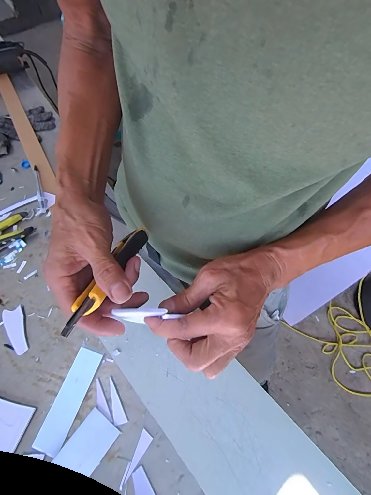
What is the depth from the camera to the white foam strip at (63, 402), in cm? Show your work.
Edge pixels: (94, 350), (43, 453)
Physical size across the line of sight ≈ 16.6 cm
Apparent size = √((94 - 43)² + (453 - 350)²) = 115 px
Focal length ≈ 250 px
Depth = focal length × physical size / apparent size = 250 × 16.6 / 115 = 36.1 cm
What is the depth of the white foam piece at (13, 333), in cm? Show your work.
Edge pixels: (11, 310), (21, 355)
Physical size across the line of sight ≈ 7.4 cm
Apparent size = √((21 - 11)² + (355 - 310)²) = 46 px
Depth = focal length × physical size / apparent size = 250 × 7.4 / 46 = 40.2 cm
